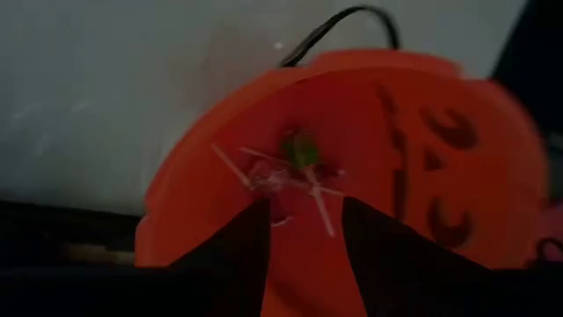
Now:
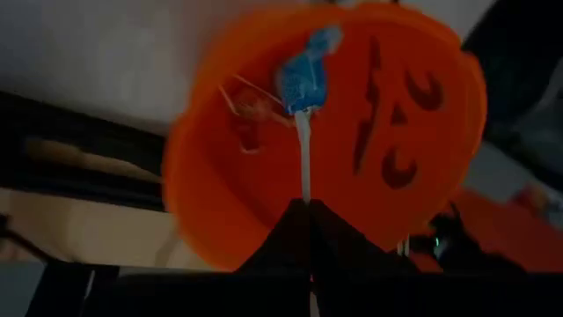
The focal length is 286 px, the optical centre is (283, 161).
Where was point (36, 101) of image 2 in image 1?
[72, 213]
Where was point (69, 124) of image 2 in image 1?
[99, 229]
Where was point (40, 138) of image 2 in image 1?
[77, 247]
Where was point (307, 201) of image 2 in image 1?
on the gripper
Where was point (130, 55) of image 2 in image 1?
[145, 155]
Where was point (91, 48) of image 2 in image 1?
[111, 157]
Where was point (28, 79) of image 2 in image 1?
[64, 195]
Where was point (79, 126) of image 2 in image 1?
[108, 230]
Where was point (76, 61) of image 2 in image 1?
[99, 170]
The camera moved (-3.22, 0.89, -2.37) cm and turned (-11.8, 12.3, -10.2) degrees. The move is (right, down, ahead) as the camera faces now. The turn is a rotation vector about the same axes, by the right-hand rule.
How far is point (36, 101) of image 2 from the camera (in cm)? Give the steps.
Same point in image 1: (72, 213)
Lens distortion: small
Without the rotation = (72, 213) rotated by (11.8, -12.3, 10.2) degrees = (-44, 106)
Disparity in x = -44 - 36 = -80 px
Pixels from centre = -44 - 283 = -327 px
Depth = (focal length * move right - pixels from centre * move ahead) / disparity = (286 * (-3.22) - (-327) * (-2.37)) / (-80) = (-920.92 - 774.99) / (-80) = -1695.91 / (-80) = 21.2 cm
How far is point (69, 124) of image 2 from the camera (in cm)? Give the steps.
Same point in image 1: (99, 229)
Lens distortion: small
Without the rotation = (99, 229) rotated by (11.8, -12.3, 10.2) degrees = (-5, 131)
Disparity in x = -5 - 69 = -74 px
Pixels from centre = -5 - 283 = -288 px
Depth = (focal length * move right - pixels from centre * move ahead) / disparity = (286 * (-3.22) - (-288) * (-2.37)) / (-74) = (-920.92 - 682.56) / (-74) = -1603.48 / (-74) = 21.7 cm
